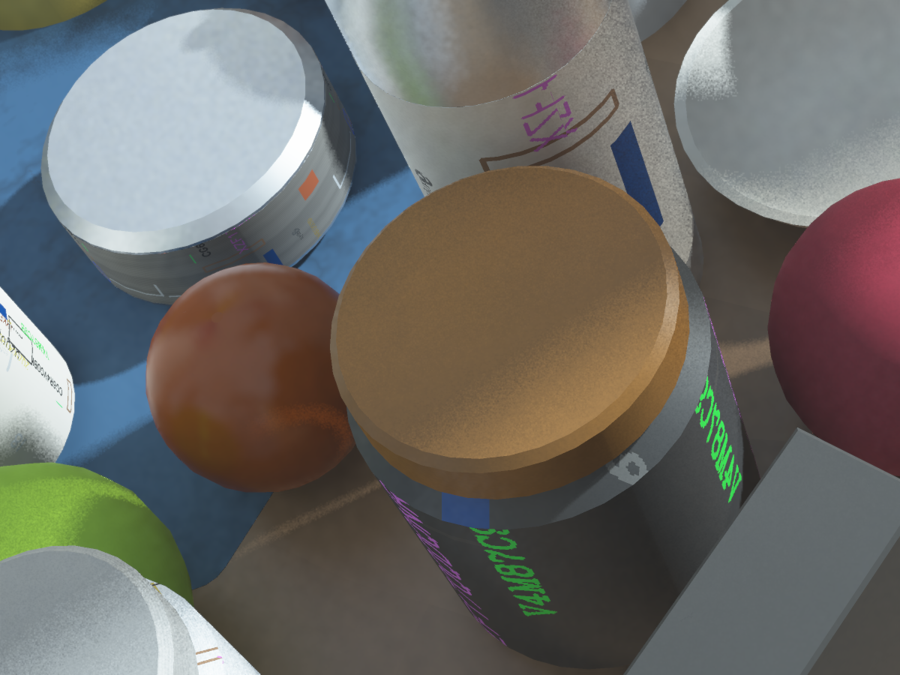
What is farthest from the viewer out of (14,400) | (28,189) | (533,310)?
(28,189)

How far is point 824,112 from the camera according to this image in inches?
18.67

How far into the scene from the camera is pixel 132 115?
50.3 cm

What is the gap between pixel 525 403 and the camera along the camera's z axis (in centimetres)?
34.0

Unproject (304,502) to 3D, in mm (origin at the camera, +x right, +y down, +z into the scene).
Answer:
(-37, 42, 462)

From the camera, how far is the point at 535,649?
0.41 meters

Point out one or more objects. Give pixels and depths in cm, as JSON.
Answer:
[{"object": "jar", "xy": [544, 406], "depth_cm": 33.8}, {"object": "ball", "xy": [250, 379], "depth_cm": 42.2}]

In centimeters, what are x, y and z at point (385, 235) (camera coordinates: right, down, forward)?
(-1.3, -2.1, 37.1)

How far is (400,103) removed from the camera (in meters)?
0.38

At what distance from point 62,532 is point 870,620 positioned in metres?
0.18

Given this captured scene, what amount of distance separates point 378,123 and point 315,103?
0.04 metres

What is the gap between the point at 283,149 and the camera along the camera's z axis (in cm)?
48.0

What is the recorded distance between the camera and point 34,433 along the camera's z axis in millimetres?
474

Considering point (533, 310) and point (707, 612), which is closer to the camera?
point (707, 612)

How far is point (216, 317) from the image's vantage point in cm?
42.7

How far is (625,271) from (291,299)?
0.11 metres

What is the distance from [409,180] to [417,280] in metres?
0.15
